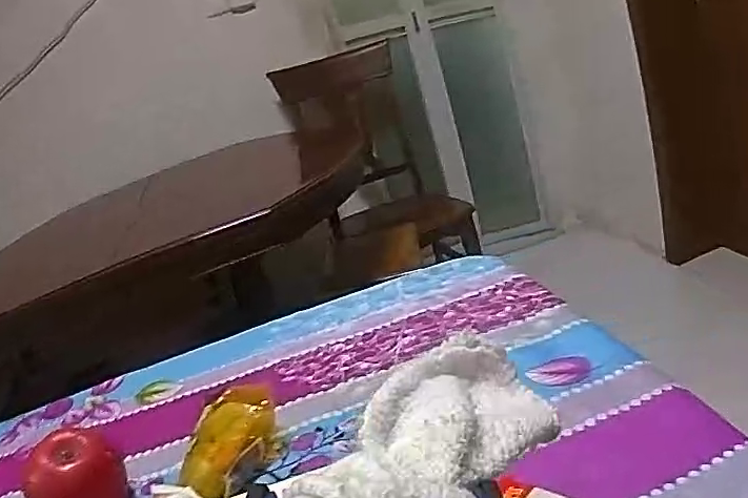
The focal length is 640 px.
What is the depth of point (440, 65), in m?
2.109
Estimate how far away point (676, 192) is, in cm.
177.7
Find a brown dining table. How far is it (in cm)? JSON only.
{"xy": [164, 241], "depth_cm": 104.0}
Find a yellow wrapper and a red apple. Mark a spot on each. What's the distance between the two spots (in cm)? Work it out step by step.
Yellow wrapper: at (227, 440), depth ≈ 39.1 cm
Red apple: at (75, 484), depth ≈ 36.8 cm
Difference across the image ≈ 10.2 cm
Depth difference = 39.1 - 36.8 = 2.3 cm
Total distance = √(difference across the image² + depth difference²) = √(10.2² + 2.3²) = 10.5 cm
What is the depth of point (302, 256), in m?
1.789
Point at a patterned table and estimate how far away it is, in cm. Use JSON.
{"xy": [743, 493], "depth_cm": 28.0}
